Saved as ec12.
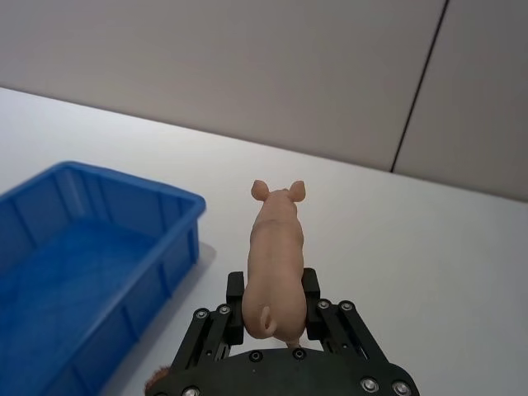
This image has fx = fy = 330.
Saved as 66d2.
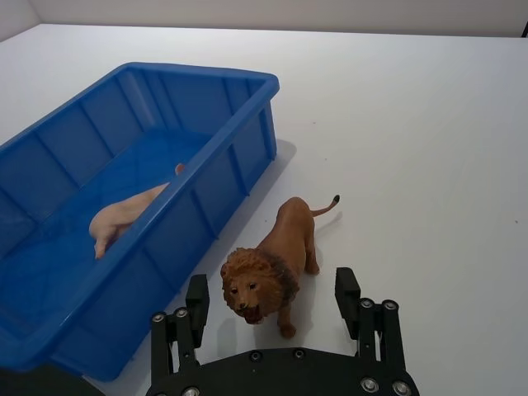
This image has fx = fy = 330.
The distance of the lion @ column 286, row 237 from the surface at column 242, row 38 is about 436 mm.
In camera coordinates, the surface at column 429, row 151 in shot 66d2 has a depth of 273 mm.
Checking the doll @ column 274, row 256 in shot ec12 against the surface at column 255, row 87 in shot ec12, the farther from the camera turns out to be the surface at column 255, row 87 in shot ec12.
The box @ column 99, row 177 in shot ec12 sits 339 mm from the camera.
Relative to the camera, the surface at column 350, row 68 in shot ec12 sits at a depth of 457 mm.
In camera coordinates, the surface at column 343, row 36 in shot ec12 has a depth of 438 mm.
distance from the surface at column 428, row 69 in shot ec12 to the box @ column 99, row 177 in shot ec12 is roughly 424 mm
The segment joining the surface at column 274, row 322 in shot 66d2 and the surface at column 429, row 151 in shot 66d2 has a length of 192 mm.
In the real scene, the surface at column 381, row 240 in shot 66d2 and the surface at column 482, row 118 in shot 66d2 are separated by 169 mm, point to point.
